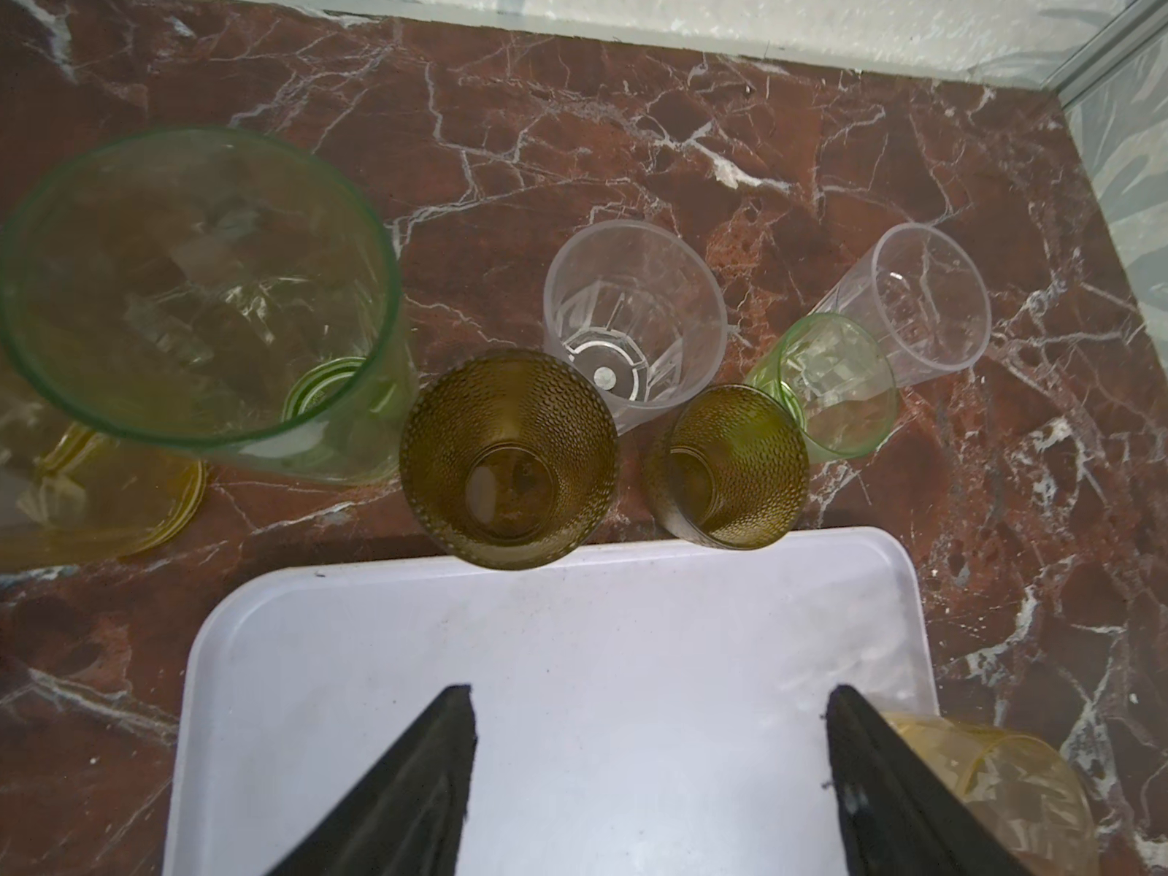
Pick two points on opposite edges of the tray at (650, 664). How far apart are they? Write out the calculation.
Actual size ≈ 38.6 cm
Opposite edges: (183, 701), (936, 701)
Size in the image = 936 − 183 = 753 px
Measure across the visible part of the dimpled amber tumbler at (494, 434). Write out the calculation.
Actual size ≈ 7.7 cm
Opposite edges: (455, 369), (566, 553)
Size in the image = √((566 − 455)² + (553 − 369)²) = 215 px
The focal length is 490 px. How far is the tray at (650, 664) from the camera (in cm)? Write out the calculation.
Distance from the camera = focal length × actual size ÷ size in the image = 490 × 38.6 ÷ 753 = 25.1 cm
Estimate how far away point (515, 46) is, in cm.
33.3
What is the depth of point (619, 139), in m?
0.342
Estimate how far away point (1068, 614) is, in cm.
37.4
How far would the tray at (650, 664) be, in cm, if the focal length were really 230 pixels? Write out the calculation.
Distance from the camera = focal length × actual size ÷ size in the image = 230 × 38.6 ÷ 753 = 11.8 cm
